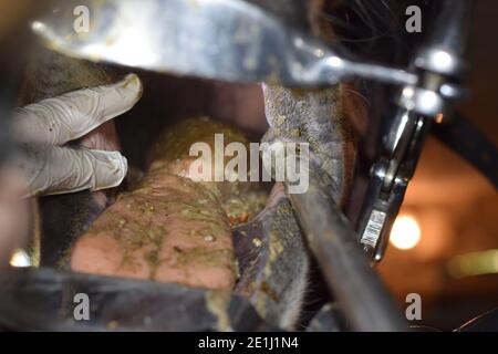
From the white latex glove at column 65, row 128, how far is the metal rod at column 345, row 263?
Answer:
Looks like 8.0 in.
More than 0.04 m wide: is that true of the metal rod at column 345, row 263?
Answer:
no
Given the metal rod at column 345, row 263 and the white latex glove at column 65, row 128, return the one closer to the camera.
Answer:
The metal rod, it seems.
